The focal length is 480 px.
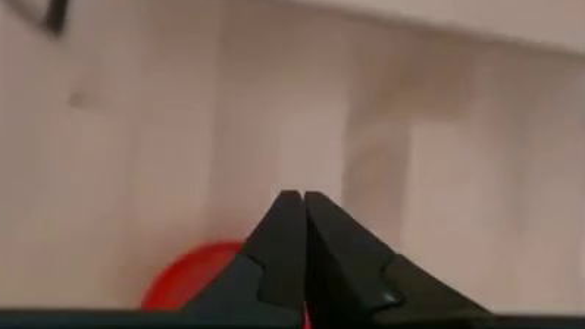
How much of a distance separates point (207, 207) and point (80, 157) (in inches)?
3.55

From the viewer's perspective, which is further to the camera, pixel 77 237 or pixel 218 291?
pixel 77 237

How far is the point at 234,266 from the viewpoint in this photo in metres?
0.069

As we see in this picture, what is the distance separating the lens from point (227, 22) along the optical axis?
32.0 centimetres

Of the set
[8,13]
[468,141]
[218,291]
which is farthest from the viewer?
[468,141]

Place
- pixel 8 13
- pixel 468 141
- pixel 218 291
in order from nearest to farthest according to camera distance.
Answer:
pixel 218 291
pixel 8 13
pixel 468 141

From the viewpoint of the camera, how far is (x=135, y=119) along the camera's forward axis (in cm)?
30.8

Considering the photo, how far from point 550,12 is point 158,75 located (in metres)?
0.226

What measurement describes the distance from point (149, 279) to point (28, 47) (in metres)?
0.173

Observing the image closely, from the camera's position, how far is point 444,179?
351 millimetres

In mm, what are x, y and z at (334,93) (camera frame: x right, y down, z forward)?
(29, -50, 335)

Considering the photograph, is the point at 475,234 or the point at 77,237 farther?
the point at 475,234

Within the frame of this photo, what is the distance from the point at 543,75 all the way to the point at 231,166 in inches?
9.64

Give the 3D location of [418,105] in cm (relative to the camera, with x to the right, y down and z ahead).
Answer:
(8.9, -4.3, 34.7)

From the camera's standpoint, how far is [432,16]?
18.4 centimetres

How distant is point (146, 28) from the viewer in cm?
31.0

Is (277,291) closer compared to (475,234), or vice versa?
(277,291)

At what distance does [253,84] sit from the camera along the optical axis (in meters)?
0.324

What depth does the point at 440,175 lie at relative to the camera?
13.80 inches

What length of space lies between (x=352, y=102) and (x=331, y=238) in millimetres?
265

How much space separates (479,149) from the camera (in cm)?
35.7

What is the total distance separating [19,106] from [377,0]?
0.240m

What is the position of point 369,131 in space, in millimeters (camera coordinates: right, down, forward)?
(54, -24, 340)
